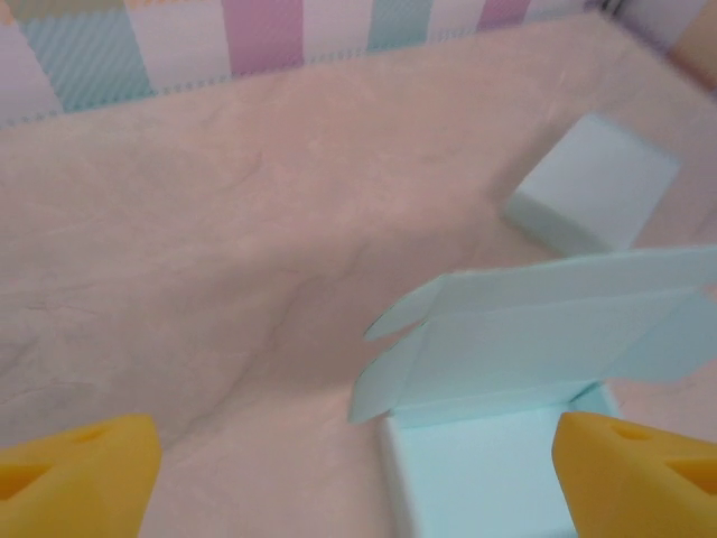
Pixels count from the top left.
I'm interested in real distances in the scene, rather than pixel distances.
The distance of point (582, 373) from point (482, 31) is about 495 mm.
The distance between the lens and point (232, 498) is 269 mm.
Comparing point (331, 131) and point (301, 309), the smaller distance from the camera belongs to point (301, 309).
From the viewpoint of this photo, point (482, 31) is 583 mm away.
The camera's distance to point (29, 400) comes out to 286 mm.
